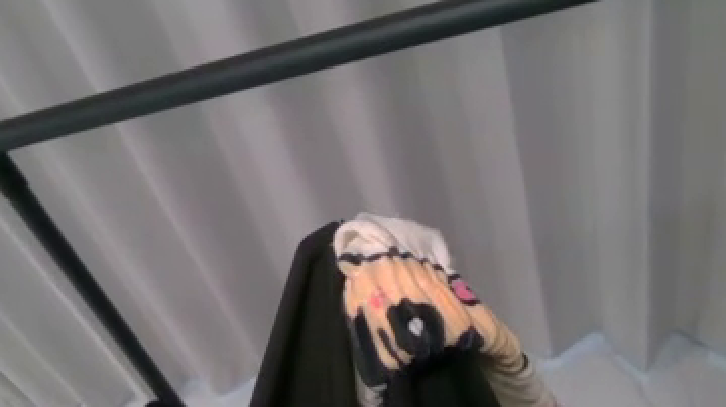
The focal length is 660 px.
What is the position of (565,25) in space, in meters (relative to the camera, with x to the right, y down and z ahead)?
(0.306, -0.269, 1.062)

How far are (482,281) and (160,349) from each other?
82.7 cm

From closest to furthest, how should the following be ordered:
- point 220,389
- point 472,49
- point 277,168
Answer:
point 472,49 < point 277,168 < point 220,389

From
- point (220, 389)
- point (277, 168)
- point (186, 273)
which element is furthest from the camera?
point (220, 389)

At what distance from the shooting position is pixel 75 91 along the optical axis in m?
1.11

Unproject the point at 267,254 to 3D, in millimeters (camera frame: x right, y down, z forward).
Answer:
(-209, 114, 1402)

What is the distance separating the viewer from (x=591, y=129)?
118.5 centimetres

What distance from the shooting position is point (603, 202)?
1.27 meters

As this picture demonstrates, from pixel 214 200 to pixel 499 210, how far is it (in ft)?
1.82

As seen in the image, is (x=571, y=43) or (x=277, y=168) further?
(x=277, y=168)

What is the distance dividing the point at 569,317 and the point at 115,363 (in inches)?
43.32

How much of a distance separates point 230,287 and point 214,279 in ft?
0.15

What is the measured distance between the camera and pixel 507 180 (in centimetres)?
124.0

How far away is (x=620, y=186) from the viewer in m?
1.22

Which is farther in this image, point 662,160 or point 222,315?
point 222,315

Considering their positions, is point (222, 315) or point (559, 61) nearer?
point (559, 61)

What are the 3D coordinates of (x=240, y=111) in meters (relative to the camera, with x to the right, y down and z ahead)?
(-0.218, -0.161, 1.166)

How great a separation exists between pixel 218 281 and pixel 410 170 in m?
0.48

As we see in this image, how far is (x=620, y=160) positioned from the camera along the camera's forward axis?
1.19 meters

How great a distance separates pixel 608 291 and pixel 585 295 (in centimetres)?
4.9

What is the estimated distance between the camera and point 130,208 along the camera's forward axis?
1.29 m

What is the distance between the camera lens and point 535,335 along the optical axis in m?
1.49

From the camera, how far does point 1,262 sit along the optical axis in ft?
4.56
